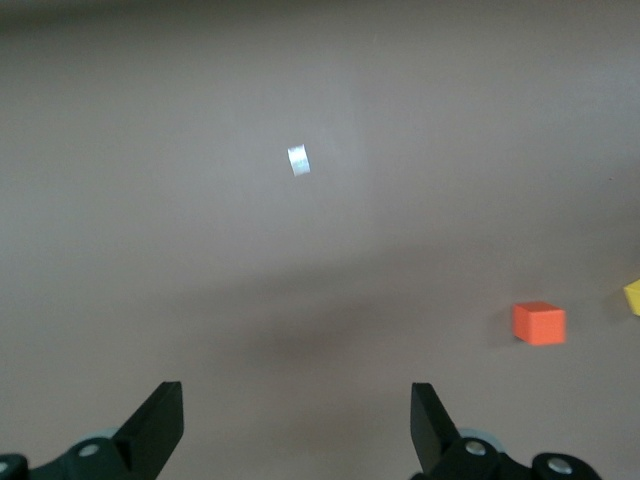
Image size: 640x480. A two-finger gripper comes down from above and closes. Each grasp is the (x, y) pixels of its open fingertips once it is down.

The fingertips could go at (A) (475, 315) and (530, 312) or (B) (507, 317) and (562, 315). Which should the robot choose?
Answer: B

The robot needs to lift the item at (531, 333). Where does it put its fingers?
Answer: [[510, 334], [557, 303]]

